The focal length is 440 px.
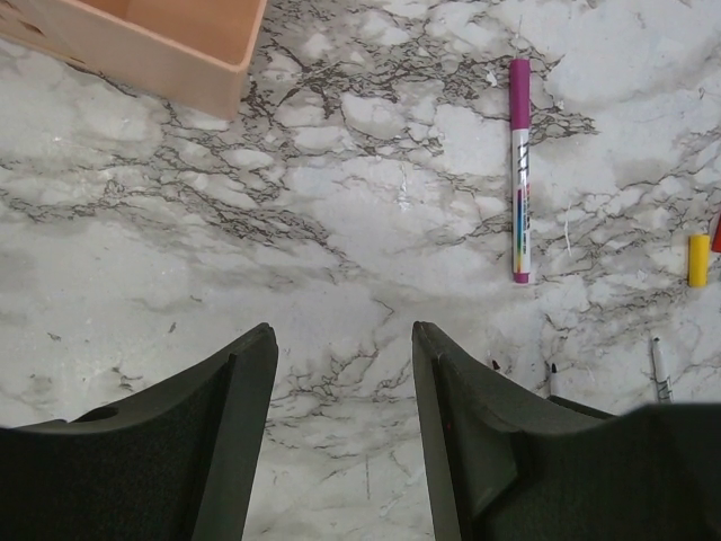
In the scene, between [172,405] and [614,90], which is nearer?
[172,405]

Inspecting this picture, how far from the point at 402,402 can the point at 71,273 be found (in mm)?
203

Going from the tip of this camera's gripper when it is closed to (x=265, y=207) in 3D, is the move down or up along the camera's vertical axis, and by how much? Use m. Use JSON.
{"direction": "up", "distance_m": 0.056}

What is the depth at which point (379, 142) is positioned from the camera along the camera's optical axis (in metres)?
0.26

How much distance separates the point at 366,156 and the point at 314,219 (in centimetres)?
4.8

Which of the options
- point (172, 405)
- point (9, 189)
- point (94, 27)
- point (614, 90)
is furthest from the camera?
point (614, 90)

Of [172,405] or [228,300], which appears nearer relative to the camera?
[172,405]

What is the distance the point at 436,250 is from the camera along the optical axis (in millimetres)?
280

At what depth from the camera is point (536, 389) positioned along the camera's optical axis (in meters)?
0.32

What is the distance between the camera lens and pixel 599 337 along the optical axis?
1.091 ft

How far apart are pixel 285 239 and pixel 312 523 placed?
7.13 inches

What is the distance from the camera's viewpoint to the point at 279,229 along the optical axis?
24.8cm

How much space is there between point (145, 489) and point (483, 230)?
26.0 centimetres

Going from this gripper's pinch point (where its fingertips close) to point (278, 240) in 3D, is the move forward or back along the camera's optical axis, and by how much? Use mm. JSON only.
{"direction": "forward", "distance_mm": 100}

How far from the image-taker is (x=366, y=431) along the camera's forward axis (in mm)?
282

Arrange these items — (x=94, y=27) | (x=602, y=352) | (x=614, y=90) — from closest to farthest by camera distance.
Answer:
(x=94, y=27) → (x=614, y=90) → (x=602, y=352)

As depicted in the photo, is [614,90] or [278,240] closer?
[278,240]

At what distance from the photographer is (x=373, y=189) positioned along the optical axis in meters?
0.26

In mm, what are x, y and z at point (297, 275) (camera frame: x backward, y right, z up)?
(-255, -38, 1)

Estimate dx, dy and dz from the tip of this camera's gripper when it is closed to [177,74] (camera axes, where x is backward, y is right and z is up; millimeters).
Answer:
(-24, -67, 98)

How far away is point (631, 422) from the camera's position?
3.6 centimetres

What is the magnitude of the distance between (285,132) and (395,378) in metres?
0.16

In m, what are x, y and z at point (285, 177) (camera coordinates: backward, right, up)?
(-0.245, -0.044, 0.055)

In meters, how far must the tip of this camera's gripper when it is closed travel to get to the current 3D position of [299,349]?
0.12

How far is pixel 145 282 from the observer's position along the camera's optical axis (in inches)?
9.08

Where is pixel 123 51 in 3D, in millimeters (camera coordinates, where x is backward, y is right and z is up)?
(-164, -91, 84)

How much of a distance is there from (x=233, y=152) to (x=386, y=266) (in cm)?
10.9
